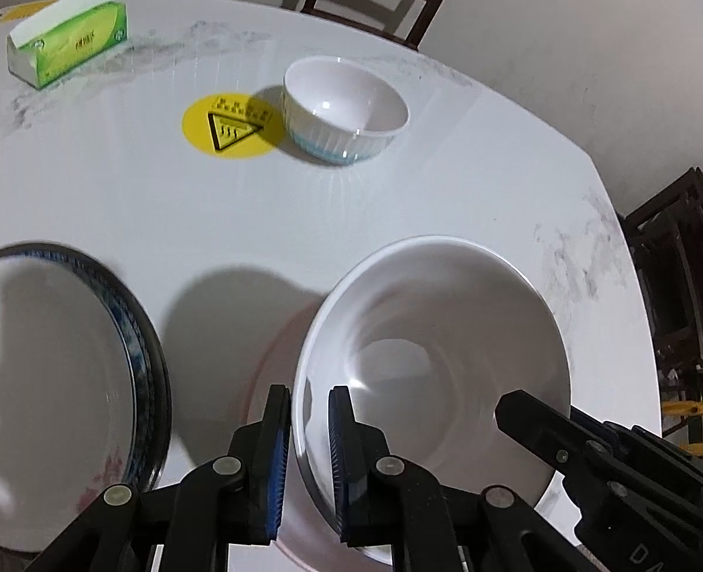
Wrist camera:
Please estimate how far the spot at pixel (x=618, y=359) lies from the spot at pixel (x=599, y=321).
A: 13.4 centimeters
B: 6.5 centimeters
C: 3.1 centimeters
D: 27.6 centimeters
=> B: 6.5 centimeters
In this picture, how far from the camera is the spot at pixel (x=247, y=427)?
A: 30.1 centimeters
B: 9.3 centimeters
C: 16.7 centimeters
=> B: 9.3 centimeters
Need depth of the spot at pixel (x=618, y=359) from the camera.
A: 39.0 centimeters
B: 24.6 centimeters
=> A: 39.0 centimeters
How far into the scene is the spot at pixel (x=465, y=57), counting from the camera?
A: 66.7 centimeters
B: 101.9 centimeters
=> B: 101.9 centimeters
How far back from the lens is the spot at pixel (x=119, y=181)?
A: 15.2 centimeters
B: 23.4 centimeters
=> B: 23.4 centimeters
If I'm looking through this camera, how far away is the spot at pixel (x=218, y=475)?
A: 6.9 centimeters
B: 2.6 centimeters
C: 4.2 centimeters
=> A: 6.9 centimeters
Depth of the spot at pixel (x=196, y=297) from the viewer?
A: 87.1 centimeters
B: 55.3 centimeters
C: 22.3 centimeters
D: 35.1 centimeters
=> C: 22.3 centimeters
